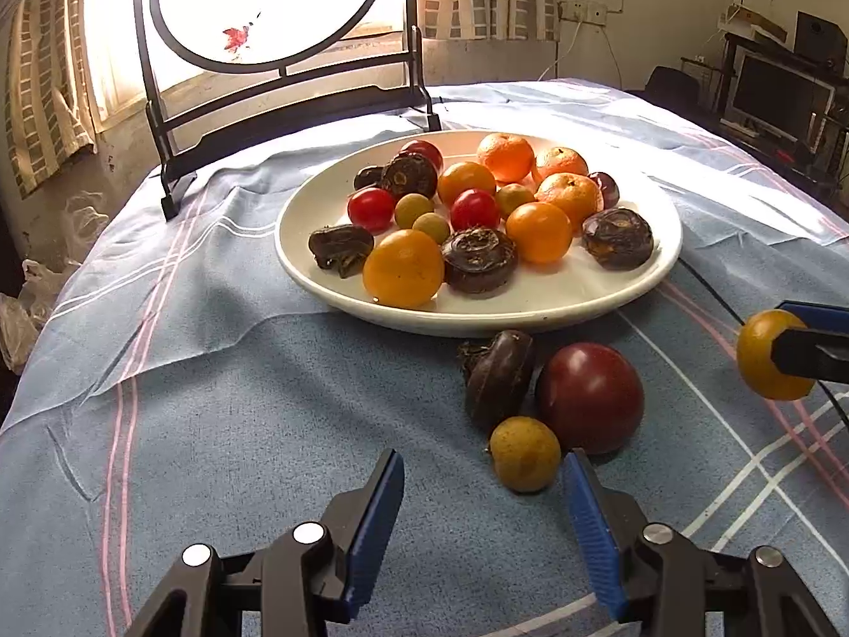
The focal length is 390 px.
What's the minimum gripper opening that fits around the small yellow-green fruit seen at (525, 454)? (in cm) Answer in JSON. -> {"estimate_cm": 2.4}
